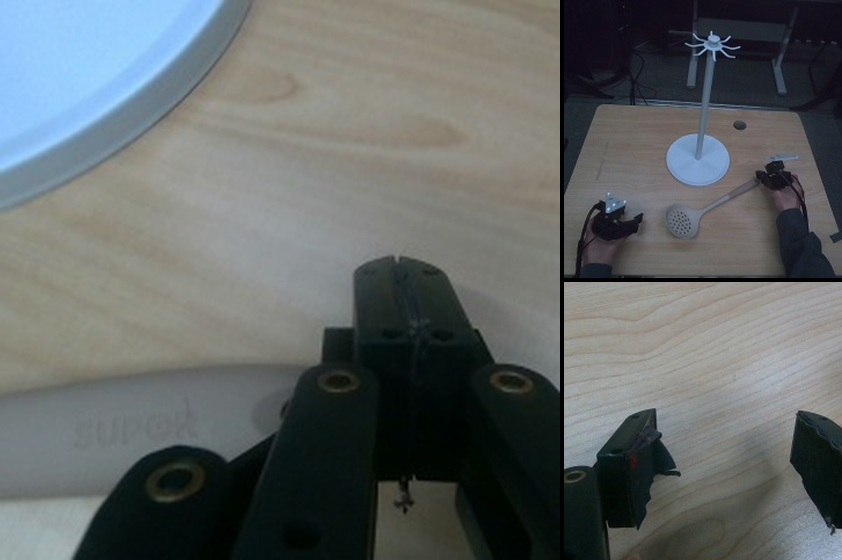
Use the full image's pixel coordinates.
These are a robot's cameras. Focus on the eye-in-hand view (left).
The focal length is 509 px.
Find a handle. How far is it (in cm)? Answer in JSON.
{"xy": [85, 439], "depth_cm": 11.4}
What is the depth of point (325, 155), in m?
0.14
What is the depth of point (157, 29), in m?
0.15
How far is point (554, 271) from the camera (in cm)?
12.2
